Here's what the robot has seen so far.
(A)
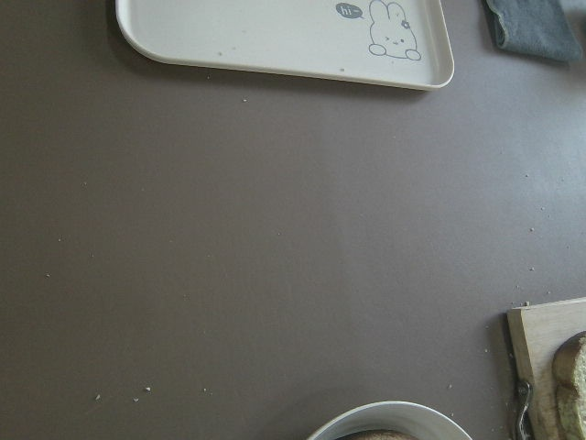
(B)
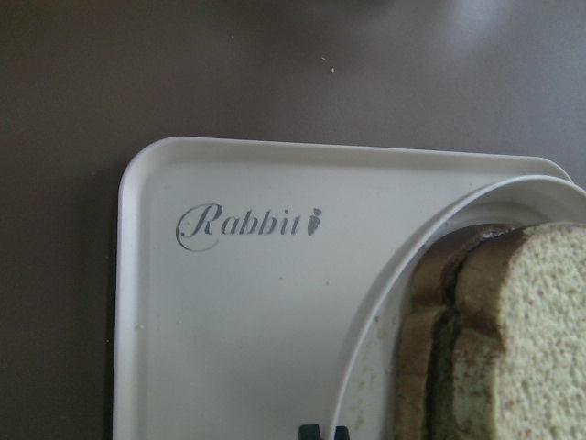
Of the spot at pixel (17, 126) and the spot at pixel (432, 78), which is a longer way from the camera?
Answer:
the spot at pixel (432, 78)
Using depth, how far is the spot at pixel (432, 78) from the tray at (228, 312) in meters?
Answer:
0.226 m
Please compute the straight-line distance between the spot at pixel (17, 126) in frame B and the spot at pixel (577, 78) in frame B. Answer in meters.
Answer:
0.418 m
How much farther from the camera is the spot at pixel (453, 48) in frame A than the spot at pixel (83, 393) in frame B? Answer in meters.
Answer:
0.222 m
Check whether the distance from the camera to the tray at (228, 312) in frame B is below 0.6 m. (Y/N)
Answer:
Y
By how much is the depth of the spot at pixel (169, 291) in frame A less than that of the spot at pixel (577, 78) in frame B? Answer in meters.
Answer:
0.076 m
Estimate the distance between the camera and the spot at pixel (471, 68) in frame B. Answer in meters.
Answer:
0.332 m
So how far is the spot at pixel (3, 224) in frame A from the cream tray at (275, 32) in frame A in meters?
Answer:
0.252 m
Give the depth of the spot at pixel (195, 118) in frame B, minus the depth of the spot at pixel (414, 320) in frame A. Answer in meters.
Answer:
-0.087 m
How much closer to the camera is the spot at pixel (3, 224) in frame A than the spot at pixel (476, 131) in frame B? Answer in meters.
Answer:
0.065 m
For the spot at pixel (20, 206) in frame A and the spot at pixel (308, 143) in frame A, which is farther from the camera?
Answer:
the spot at pixel (308, 143) in frame A
